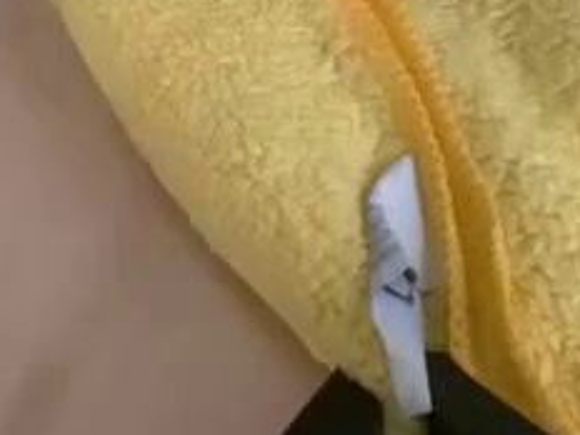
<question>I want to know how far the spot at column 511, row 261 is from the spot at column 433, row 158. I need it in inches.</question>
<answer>0.7</answer>
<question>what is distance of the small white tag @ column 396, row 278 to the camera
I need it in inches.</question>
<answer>4.2</answer>
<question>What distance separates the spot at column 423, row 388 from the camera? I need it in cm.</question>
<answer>9.3</answer>
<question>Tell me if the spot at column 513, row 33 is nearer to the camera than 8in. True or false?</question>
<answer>True.</answer>
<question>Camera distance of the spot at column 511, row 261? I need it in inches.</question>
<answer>4.5</answer>
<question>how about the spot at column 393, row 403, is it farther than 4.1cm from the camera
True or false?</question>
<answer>True.</answer>
